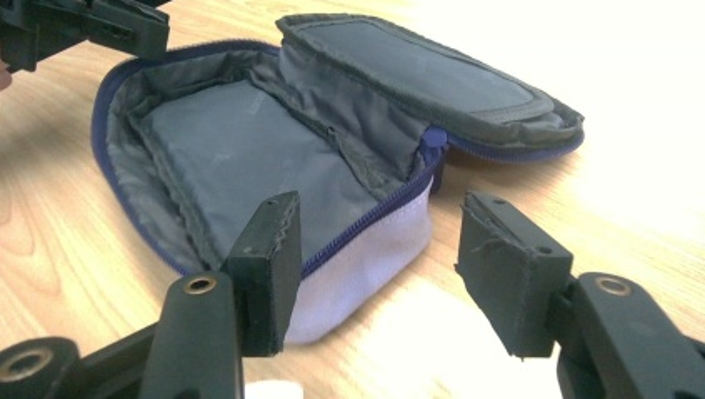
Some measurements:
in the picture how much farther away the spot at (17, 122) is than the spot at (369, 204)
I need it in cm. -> 10.4 cm
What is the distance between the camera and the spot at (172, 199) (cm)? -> 19.6 cm
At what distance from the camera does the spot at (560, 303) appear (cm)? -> 6.8 cm
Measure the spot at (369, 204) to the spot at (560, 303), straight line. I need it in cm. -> 12.6 cm
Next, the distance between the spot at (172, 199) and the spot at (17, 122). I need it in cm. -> 21.0 cm
